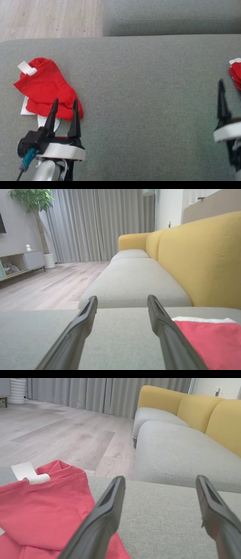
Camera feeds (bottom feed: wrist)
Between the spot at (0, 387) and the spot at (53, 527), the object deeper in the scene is the spot at (0, 387).
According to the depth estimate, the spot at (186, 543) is 24.9 cm from the camera.
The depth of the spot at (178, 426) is 139.4 cm.
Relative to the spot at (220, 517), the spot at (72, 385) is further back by 339.1 cm.
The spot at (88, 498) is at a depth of 28.4 cm.
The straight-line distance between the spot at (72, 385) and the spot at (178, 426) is 270.0 cm.
